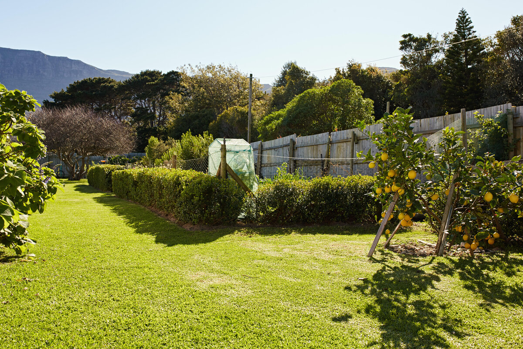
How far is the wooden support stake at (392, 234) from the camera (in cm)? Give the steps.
Opposite edges: (400, 222), (383, 247)
Real size ≈ 43.1 cm
Size in the image = √((400 - 383)² + (247 - 222)²) = 30 px
Focal length ≈ 340 px
Distance = focal length · real size / size in the image = 340 · 43.1 / 30 = 488.5 cm
